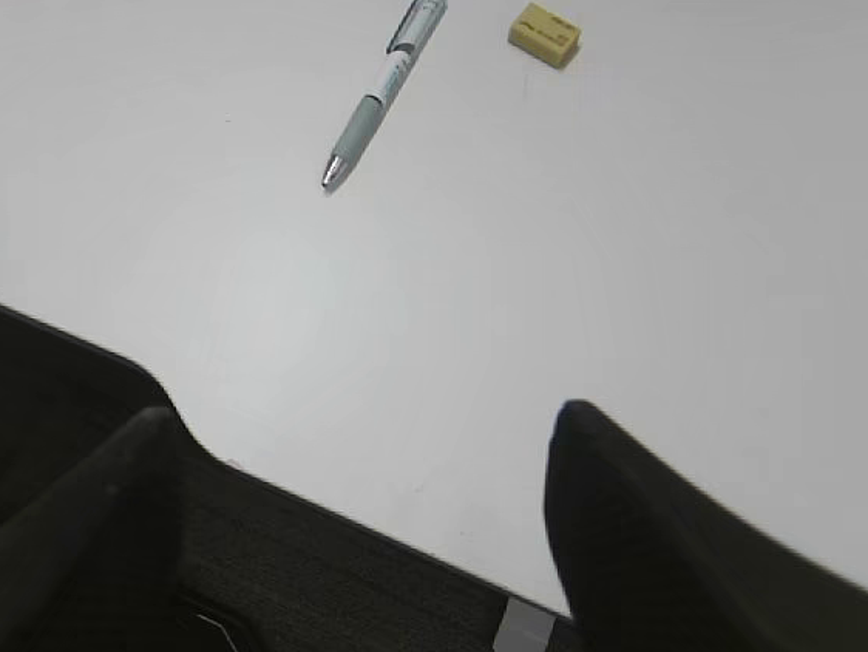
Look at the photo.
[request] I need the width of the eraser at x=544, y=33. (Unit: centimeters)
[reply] 2.5
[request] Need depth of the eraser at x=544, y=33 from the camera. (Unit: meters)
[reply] 0.397
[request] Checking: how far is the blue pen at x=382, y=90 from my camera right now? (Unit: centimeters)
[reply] 38.3
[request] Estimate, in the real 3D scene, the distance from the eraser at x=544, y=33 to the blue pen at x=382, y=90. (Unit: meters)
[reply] 0.092
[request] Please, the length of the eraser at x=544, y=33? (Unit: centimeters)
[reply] 3.6
